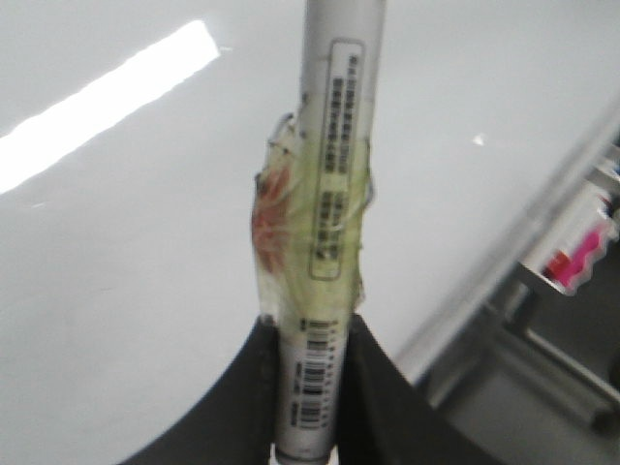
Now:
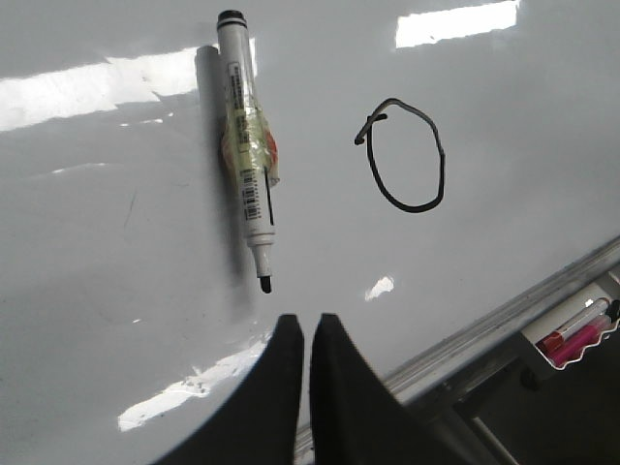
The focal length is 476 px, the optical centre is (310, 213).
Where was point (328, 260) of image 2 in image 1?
hidden
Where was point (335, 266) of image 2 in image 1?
hidden
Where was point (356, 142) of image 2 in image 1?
hidden
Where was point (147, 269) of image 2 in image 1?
[90, 375]
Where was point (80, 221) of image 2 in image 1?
[13, 355]
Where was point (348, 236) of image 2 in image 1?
hidden
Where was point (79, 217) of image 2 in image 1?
[11, 352]
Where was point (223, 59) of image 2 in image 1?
hidden
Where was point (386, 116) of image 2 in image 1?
hidden
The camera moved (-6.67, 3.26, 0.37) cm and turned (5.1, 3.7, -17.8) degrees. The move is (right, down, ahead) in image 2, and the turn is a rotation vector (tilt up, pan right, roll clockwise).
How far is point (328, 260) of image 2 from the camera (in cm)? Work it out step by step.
In image 1: hidden, so can't triangulate
Estimated depth ~ 25.4 cm
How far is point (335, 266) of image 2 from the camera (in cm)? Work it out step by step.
In image 1: hidden, so can't triangulate
Estimated depth ~ 25.6 cm
